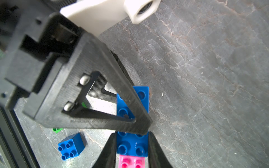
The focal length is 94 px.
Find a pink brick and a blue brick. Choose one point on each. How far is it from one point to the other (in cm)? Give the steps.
Pink brick: pixel (131, 161), depth ≈ 9.4 cm
Blue brick: pixel (132, 145), depth ≈ 8.9 cm
Difference across the image ≈ 1.8 cm
Depth difference = 9.4 − 8.9 = 0.5 cm
Distance = √(difference across the image² + depth difference²) = √(1.8² + 0.5²) = 1.9 cm
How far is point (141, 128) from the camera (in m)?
0.08
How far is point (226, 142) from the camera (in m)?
0.16
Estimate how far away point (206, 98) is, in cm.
15.8
